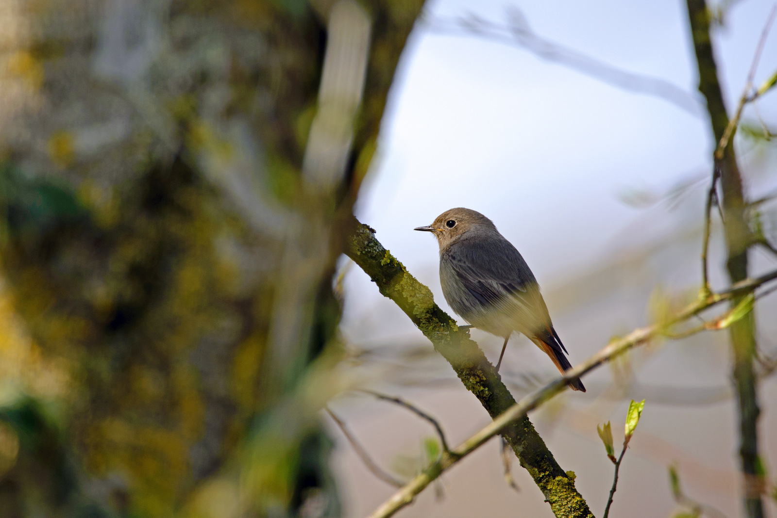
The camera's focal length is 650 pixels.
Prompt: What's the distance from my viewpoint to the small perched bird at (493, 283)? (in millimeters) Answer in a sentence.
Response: The small perched bird at (493, 283) is at a depth of 372 mm.

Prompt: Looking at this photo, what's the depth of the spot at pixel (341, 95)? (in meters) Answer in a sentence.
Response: Relative to the camera, the spot at pixel (341, 95) sits at a depth of 0.134 m.

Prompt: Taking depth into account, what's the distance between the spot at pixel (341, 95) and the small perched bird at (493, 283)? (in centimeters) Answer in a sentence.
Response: The distance of the spot at pixel (341, 95) from the small perched bird at (493, 283) is about 25.2 cm.

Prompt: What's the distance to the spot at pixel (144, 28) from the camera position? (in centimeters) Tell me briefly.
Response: The spot at pixel (144, 28) sits 21.3 cm from the camera.

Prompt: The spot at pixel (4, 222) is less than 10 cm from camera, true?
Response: No

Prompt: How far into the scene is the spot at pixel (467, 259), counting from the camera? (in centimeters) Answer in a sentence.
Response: The spot at pixel (467, 259) has a depth from the camera of 38.6 cm.

